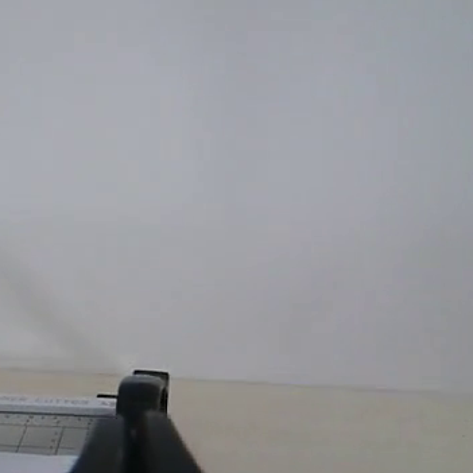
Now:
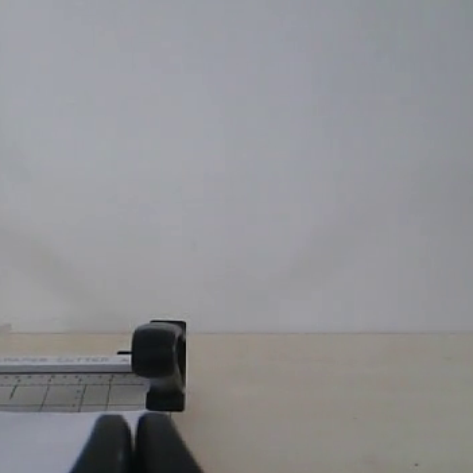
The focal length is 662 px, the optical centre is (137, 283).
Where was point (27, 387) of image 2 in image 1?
[4, 426]
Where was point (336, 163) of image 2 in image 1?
[319, 222]
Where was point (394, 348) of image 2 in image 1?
[369, 405]
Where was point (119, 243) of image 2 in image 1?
[104, 286]
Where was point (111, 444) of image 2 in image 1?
on the gripper
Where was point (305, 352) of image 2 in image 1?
[282, 405]
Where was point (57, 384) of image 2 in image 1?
[35, 425]
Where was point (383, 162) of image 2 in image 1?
[364, 224]
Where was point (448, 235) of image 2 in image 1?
[424, 297]
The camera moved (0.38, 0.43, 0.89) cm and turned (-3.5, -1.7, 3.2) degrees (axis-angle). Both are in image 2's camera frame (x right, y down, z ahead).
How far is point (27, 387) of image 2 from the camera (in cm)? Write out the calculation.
Match in image 1: (4, 426)
Lens distortion: small
Corrected for the turn = (4, 426) rotated by (3.5, 1.7, -3.2) degrees = (33, 390)
Shift in x = 33 − 27 = 6 px, too small to triangulate
Depth by eye ≈ 53.6 cm
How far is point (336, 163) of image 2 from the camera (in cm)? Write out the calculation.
Match in image 1: (319, 222)
Lens distortion: small
Corrected for the turn = (319, 222) rotated by (3.5, 1.7, -3.2) degrees = (337, 169)
Shift in y = 169 − 163 = 6 px, too small to triangulate
Depth by eye ≈ 62.0 cm
